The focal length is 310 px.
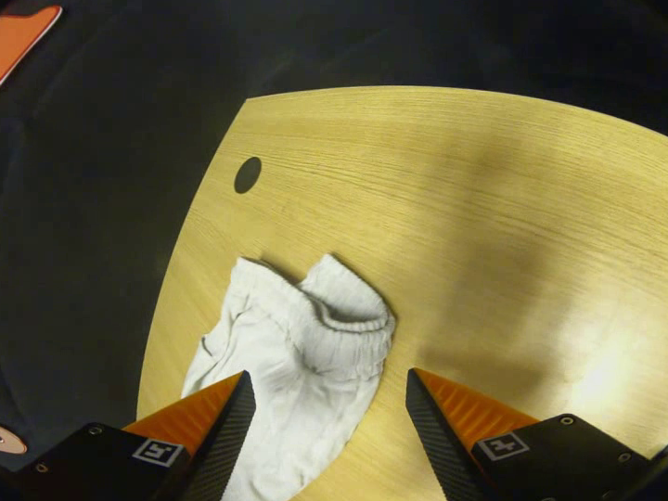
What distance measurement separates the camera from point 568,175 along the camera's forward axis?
0.155 m

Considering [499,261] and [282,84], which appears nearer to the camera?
[499,261]

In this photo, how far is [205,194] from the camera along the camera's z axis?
44.4cm

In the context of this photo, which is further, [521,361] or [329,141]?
[329,141]

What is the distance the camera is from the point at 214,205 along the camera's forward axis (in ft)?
1.351

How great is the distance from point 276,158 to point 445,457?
36.6cm

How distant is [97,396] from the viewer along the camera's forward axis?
39.7 centimetres

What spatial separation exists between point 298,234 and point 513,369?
0.229m

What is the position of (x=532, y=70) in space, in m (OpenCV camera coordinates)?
(0.338, -0.341, 0.324)

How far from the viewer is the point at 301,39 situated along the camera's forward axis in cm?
39.6

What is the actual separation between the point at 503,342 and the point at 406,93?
0.274 metres

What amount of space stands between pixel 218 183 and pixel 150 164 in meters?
0.117

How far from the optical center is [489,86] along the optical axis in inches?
15.33

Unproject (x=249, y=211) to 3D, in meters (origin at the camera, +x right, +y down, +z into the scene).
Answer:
(-0.104, -0.054, 0.353)

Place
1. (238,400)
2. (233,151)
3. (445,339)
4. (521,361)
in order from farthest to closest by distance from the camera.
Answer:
(233,151) → (445,339) → (521,361) → (238,400)

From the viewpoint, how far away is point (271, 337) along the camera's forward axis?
0.844ft

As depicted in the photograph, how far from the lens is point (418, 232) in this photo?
216 mm

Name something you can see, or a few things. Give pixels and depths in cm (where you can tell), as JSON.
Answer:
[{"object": "white trousers", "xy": [291, 375], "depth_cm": 22.7}, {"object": "gathered elastic band", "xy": [345, 300]}, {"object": "wooden worktop", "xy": [523, 215], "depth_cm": 17.1}]
